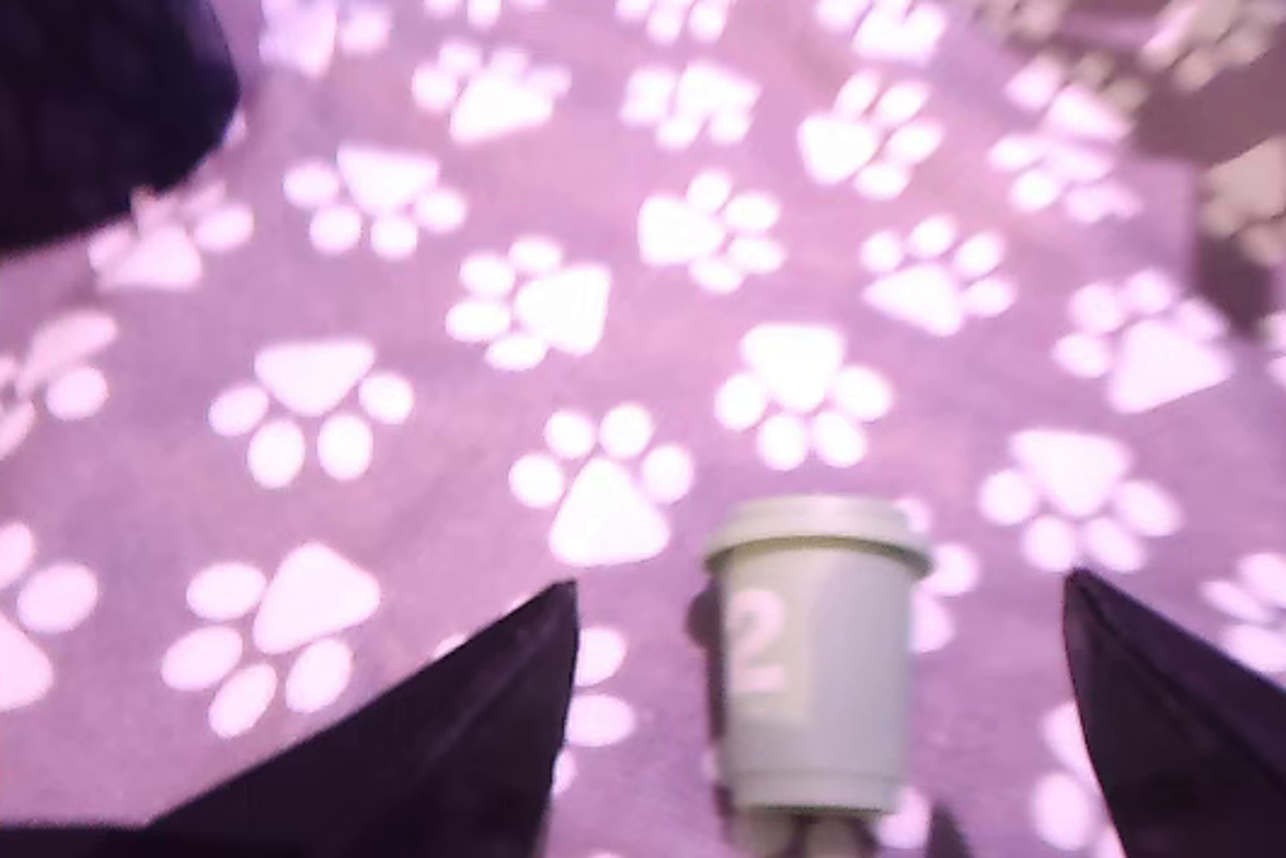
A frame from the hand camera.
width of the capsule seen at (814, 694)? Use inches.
1.0

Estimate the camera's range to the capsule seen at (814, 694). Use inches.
5.2

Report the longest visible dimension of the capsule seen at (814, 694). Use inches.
1.5

